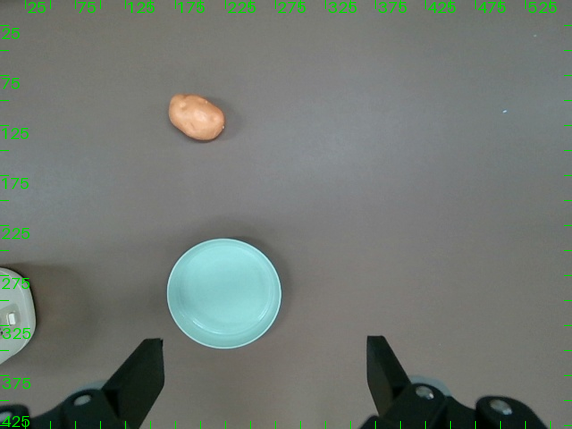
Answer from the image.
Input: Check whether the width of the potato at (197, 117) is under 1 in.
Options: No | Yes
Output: No
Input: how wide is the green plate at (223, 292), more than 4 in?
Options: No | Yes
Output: Yes
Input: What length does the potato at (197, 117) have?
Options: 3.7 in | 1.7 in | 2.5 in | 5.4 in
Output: 3.7 in
